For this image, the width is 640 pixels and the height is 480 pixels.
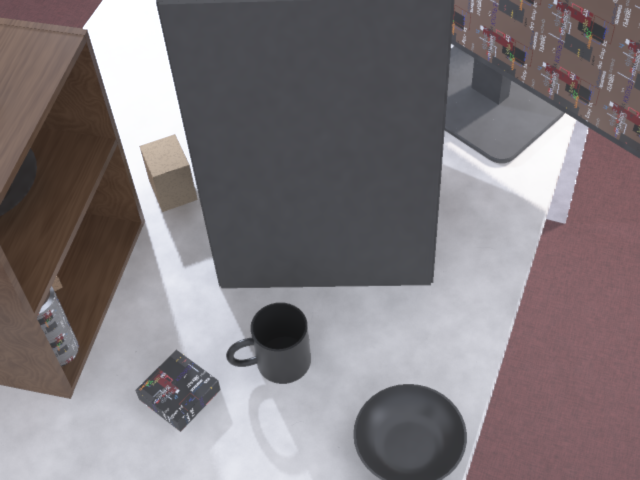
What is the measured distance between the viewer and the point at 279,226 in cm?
130.4

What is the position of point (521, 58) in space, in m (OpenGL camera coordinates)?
(0.287, 0.258, -1.466)

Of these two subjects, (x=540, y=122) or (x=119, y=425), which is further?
(x=540, y=122)

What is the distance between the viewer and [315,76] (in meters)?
1.09

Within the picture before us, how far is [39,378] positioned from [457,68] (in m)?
0.80

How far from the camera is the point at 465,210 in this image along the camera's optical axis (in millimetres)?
1481

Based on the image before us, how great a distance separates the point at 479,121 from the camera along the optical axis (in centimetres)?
156.8

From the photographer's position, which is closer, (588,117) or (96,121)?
(96,121)

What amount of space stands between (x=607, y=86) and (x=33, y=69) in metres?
0.74

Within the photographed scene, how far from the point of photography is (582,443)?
75.69 inches

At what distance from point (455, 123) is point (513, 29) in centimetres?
18.4

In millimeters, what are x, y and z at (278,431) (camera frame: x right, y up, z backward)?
(-52, -239, -1287)

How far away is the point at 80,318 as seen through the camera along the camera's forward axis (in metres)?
1.39

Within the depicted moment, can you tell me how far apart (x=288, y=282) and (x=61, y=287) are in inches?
12.33

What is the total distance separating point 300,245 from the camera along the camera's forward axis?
4.385ft

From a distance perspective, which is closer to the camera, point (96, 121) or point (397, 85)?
point (397, 85)

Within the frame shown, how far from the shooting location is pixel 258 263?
1370 mm
